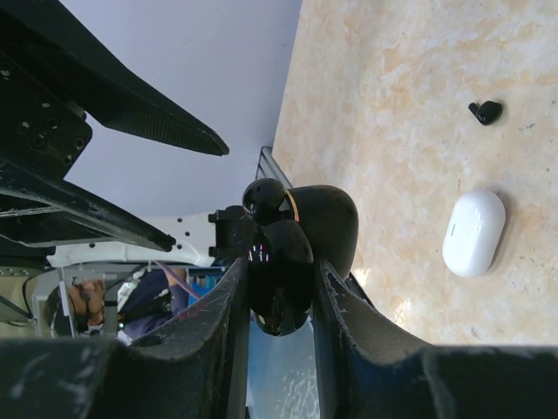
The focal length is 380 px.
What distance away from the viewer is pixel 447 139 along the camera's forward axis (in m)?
0.320

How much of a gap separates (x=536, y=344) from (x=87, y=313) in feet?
2.843

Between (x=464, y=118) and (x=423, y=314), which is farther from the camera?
(x=423, y=314)

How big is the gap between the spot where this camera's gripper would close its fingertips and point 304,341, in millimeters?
462

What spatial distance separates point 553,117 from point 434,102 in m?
0.115

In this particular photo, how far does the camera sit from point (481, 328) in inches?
10.98

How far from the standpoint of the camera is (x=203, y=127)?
139 millimetres

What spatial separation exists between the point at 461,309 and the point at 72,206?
0.946ft

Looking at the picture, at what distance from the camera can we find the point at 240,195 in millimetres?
876

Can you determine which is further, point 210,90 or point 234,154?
point 234,154

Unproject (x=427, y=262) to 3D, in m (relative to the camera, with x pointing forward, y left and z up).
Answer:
(0.337, -0.136, -0.048)

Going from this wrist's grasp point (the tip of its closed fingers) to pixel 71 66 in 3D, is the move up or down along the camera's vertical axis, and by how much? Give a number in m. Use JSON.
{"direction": "up", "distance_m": 0.072}

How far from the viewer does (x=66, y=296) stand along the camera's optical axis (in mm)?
768

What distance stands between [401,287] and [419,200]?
0.090 m

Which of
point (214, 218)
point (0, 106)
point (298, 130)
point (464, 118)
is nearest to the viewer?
point (0, 106)

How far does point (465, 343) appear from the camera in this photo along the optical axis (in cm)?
29.3

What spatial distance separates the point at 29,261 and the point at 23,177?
14.79 inches

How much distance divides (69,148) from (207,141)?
7.6cm

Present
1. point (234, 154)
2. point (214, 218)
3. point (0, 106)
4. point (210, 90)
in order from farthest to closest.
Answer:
point (234, 154), point (210, 90), point (214, 218), point (0, 106)

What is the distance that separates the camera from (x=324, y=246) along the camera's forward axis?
5.53 inches

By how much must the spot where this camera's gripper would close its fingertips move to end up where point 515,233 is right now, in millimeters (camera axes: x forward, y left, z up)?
(106, -163, 5)

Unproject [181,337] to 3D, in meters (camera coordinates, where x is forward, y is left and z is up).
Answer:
(0.075, 0.019, -0.025)

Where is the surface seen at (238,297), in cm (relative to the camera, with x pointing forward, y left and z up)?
(10.4, 1.1, -2.4)

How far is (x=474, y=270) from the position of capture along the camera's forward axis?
0.267 metres

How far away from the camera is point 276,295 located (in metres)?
0.126

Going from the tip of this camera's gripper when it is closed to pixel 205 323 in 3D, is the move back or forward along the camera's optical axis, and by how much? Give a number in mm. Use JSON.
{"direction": "back", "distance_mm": 65}

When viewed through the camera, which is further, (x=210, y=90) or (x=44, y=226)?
(x=210, y=90)
